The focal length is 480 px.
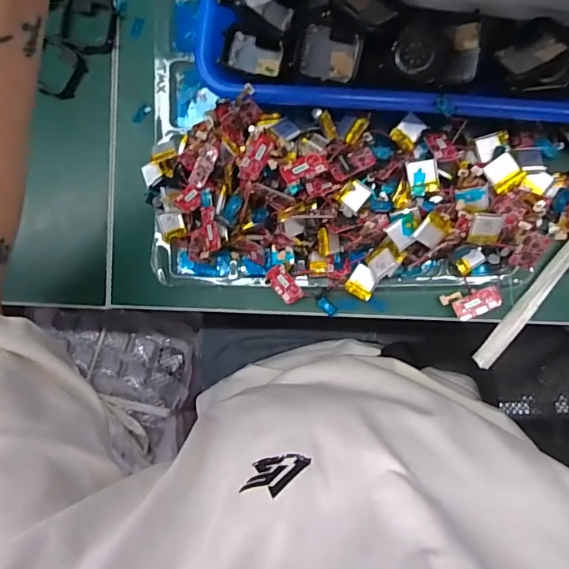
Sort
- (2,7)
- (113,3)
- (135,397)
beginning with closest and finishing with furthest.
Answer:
(2,7)
(113,3)
(135,397)

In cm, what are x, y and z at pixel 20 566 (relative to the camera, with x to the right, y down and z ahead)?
(-9.6, 10.2, 17.6)

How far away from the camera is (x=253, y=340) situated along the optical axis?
55.5cm

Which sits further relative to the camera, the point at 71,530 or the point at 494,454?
the point at 494,454

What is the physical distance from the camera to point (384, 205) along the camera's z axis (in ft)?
1.03

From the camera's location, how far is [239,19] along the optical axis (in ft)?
1.05

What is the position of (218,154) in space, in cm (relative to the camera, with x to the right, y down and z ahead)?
(-4.6, -9.0, 33.6)

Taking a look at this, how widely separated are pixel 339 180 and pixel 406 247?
61 mm

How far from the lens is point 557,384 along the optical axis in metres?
0.43

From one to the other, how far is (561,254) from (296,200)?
0.591 ft

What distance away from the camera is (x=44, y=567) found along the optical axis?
0.591ft

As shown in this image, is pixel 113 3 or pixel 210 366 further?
pixel 210 366

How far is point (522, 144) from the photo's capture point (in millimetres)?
317

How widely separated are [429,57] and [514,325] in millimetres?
184

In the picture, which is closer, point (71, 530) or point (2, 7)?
point (2, 7)

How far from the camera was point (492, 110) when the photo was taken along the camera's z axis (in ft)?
1.00

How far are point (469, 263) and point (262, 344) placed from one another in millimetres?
273

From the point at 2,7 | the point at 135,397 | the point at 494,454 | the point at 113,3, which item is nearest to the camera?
the point at 2,7

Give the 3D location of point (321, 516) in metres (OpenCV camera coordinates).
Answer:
(0.016, 0.103, 0.215)

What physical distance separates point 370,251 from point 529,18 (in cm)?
17.5

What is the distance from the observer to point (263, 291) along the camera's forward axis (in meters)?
0.35

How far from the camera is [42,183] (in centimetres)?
38.0

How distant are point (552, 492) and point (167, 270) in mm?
275
